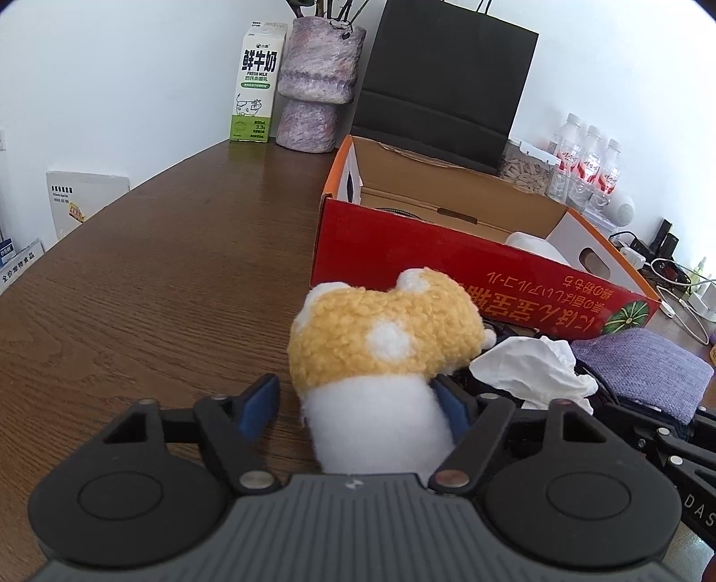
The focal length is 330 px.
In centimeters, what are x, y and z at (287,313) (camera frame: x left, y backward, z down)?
(4.5, -21.5, 0.9)

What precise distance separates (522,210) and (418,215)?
6.19 inches

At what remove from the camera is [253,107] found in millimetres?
502

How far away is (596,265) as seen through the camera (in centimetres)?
32.9

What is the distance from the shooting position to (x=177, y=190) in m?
0.331

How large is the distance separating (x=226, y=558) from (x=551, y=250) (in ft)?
1.188

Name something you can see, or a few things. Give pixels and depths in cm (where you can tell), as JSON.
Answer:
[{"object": "plush toy", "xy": [385, 353], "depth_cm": 12.7}, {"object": "red cardboard box", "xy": [447, 264]}]

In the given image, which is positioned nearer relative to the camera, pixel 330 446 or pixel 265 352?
pixel 330 446

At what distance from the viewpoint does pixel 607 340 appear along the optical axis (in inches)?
8.19

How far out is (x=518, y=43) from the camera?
367 mm

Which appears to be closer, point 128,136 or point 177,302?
point 177,302

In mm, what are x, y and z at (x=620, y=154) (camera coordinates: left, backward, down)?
(-602, -525, -331)

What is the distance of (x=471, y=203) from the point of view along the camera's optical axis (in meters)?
0.415

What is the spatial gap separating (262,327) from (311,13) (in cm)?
53.7

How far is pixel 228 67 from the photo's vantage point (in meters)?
0.530

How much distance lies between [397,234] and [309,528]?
0.179m

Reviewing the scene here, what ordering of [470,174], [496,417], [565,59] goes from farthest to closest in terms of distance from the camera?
[565,59] → [470,174] → [496,417]

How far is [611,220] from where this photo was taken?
578 mm
